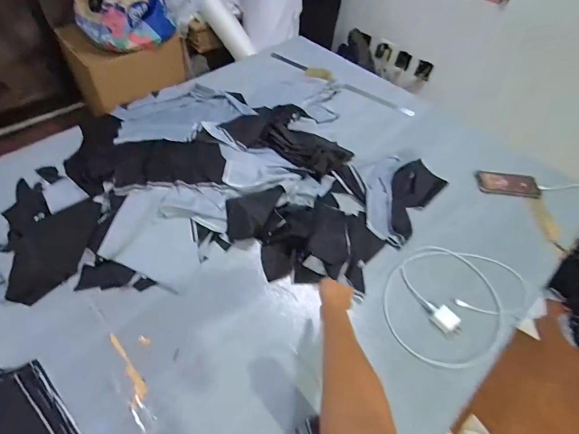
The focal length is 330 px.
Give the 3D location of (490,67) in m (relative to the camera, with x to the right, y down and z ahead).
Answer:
(0.894, -0.676, 1.590)

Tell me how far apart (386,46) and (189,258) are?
1891 mm

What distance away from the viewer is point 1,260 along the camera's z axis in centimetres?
68.2

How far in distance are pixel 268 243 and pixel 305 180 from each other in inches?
9.09

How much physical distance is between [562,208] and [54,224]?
157.9 centimetres

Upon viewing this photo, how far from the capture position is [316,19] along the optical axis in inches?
83.96

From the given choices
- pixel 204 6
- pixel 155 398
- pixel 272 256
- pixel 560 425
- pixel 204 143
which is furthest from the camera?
pixel 204 6

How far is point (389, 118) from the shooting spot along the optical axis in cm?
115.3

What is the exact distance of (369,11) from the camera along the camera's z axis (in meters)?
2.01

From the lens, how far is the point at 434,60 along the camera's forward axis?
1875mm

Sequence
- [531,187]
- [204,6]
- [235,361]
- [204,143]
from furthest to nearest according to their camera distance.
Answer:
[204,6] → [531,187] → [204,143] → [235,361]

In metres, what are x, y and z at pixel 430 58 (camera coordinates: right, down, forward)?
(0.760, -0.869, 1.890)

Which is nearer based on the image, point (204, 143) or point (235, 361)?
point (235, 361)

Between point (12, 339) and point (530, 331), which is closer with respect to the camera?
point (12, 339)

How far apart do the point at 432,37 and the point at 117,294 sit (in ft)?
6.50

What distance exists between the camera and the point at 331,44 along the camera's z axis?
85.65 inches

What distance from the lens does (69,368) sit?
1.966 feet

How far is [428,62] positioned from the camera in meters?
1.91

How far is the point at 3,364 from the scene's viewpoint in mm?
582

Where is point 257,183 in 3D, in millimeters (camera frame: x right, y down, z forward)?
(-92, -91, 891)

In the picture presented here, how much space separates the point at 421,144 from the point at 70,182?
1.05 metres

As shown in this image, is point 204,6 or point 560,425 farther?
point 204,6

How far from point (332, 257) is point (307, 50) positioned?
1175 millimetres
